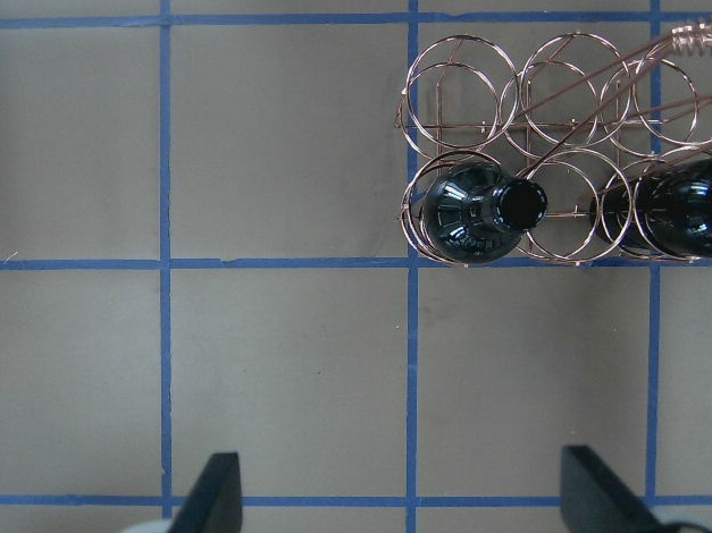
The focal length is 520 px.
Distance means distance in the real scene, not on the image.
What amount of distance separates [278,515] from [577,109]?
1.634 feet

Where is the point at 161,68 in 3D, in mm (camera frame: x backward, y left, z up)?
(-514, 190, 194)

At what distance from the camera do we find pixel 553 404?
1.696 ft

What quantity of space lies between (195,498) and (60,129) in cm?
50.9

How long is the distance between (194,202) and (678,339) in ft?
1.623

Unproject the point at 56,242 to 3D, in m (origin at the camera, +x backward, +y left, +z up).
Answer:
(-0.522, 0.297, 0.024)

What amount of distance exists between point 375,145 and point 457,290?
0.164 metres

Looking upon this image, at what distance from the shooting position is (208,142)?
515 mm

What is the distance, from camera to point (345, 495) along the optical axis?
1.722 ft

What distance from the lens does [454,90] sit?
0.508 meters

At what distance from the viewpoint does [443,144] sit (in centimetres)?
46.0

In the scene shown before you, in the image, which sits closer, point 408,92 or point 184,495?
point 408,92

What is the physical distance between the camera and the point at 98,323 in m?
0.524

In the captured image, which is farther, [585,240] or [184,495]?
[184,495]

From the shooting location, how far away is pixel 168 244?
52.0 centimetres

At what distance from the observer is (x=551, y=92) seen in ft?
1.661

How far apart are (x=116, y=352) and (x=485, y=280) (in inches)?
14.67

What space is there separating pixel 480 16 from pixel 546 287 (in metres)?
0.272

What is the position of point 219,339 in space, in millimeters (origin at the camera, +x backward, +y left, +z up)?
(-522, 135, -73)

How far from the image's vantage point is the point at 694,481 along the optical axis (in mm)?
516
